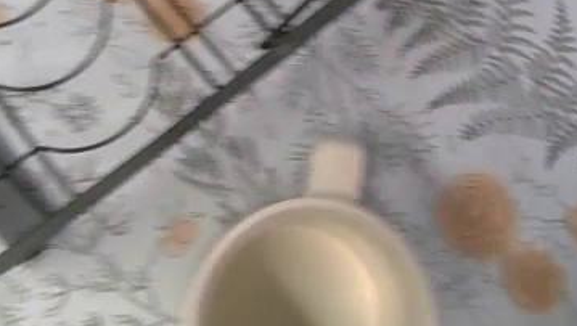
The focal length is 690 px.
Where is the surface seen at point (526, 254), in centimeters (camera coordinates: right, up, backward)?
(11.5, -4.3, -33.7)

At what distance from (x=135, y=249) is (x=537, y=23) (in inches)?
9.16

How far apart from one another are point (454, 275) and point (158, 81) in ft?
0.551

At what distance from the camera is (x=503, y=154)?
1.127 ft

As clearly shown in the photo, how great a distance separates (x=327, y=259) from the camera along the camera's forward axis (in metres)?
0.327

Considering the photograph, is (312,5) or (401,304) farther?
(312,5)

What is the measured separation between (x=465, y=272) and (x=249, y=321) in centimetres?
10.4

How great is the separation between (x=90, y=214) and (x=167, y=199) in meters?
0.035

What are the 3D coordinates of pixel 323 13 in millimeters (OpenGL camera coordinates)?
(15, 64, -289)

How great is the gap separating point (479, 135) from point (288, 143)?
3.78 inches

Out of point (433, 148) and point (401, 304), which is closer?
point (401, 304)

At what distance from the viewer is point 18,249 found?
0.879ft

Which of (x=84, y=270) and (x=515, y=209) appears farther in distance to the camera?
(x=515, y=209)

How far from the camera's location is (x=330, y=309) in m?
0.323

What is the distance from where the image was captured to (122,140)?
12.73 inches

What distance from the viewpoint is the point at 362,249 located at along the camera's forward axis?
0.318 m

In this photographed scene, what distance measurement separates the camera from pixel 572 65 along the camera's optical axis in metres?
0.355

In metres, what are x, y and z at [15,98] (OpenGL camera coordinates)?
(-0.128, 0.030, -0.321)

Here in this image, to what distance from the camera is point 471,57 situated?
1.146ft

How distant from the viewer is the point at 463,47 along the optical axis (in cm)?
35.0

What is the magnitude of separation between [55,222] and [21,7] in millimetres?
119
